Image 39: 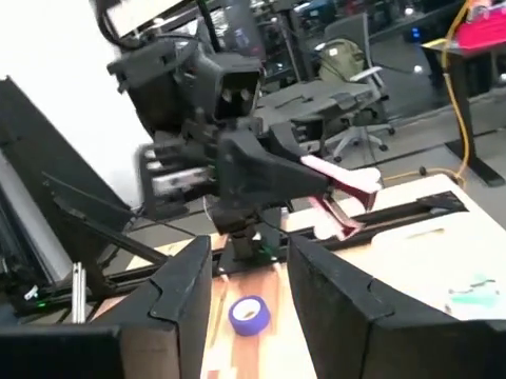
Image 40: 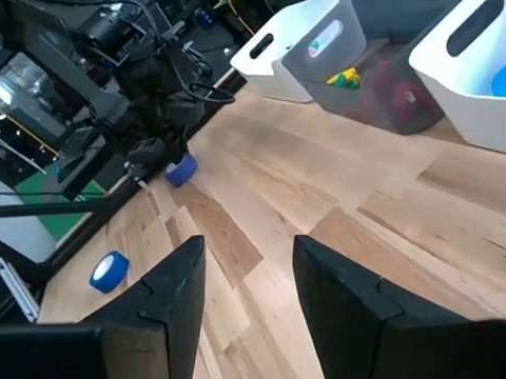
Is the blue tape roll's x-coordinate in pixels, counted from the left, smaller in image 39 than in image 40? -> no
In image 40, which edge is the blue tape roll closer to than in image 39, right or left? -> left
